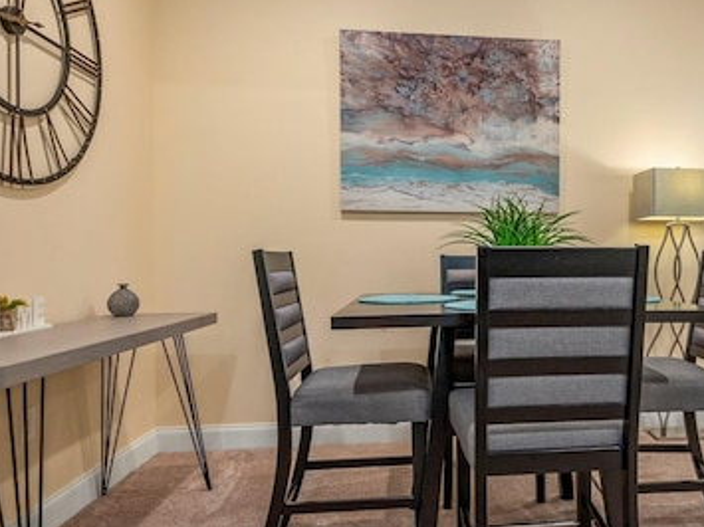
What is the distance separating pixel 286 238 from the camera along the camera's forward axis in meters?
3.23

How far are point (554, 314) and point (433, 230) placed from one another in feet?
6.45

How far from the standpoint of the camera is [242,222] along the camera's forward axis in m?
3.25

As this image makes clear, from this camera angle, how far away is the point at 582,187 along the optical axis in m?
3.13

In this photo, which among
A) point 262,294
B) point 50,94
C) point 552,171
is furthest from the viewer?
point 552,171

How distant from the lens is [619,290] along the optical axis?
121cm

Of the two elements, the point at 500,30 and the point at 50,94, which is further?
the point at 500,30

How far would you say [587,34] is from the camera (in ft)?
10.3

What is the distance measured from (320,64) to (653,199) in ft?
6.37

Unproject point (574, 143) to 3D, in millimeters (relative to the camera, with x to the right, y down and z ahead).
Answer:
(1292, -697, 3137)

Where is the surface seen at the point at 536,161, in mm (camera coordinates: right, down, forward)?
(1057, -582, 3118)

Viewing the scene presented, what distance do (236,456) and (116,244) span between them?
1208 mm

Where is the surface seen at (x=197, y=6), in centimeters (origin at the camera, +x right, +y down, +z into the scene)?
(-78, -137, 326)

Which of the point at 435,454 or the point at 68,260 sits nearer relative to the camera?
the point at 435,454

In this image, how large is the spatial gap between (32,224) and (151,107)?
1199 mm

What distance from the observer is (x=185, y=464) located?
10.0 feet

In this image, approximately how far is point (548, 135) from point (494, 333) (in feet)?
7.30

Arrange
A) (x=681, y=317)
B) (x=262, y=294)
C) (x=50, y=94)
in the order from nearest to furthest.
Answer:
(x=681, y=317), (x=262, y=294), (x=50, y=94)

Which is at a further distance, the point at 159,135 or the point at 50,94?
the point at 159,135

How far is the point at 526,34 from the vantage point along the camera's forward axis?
3152mm

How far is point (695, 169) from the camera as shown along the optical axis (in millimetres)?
2924

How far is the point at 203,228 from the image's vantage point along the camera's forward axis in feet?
10.7

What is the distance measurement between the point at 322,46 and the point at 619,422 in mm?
2598
